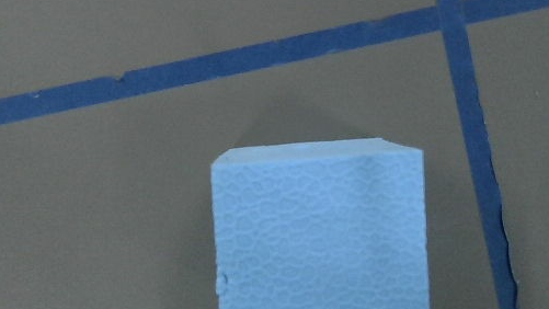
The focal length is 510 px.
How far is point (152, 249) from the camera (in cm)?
20.3
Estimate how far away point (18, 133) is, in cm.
20.0
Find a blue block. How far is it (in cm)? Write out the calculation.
Location: (321, 240)
Edges: (217, 261), (426, 250)
Size in pixels = sqrt((426 - 217)^2 + (261 - 250)^2) = 209 px
Real size ≈ 5.9 cm
Distance from the camera = focal length * real size / size in pixels = 510 * 5.9 / 209 = 14.4 cm
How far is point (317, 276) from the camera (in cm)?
14.3
